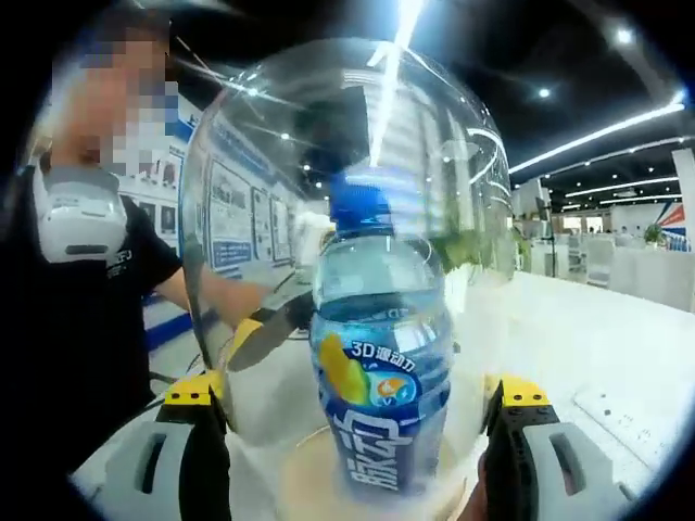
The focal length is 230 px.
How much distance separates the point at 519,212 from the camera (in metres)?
3.68

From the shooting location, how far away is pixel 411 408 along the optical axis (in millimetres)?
77

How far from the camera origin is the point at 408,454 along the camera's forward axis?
8.2 cm

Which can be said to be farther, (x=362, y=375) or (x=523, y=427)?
(x=362, y=375)

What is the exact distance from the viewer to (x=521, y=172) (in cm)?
346.2

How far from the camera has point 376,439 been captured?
0.08 metres

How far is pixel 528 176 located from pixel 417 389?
17.369ft

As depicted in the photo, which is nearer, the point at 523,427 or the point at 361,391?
the point at 523,427

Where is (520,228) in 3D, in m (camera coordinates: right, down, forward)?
(3.121, -0.741, 3.536)

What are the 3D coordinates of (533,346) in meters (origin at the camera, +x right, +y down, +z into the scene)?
(0.321, 0.144, 0.308)

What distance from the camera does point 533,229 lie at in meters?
3.07

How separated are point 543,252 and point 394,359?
409.4 centimetres

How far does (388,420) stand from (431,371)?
27 mm

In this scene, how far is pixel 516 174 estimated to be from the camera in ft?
11.80

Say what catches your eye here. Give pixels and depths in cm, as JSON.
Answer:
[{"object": "bottle", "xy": [380, 357], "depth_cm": 7.4}]

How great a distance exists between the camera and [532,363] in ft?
0.86

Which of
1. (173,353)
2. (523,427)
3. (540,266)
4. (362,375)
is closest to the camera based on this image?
(523,427)

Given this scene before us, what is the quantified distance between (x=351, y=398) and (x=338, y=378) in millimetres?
10
